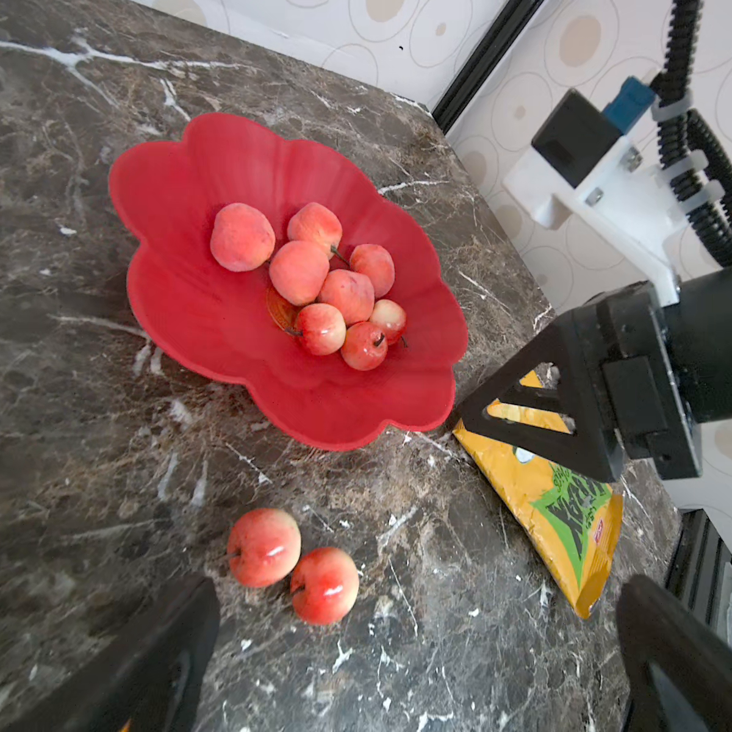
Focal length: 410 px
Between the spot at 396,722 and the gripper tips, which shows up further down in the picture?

the spot at 396,722

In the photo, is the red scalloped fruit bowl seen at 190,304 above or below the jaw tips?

above

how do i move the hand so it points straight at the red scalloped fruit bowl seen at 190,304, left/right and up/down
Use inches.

left 5.4 inches / up 0.3 inches

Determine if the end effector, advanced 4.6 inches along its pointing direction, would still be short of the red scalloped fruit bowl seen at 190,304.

yes

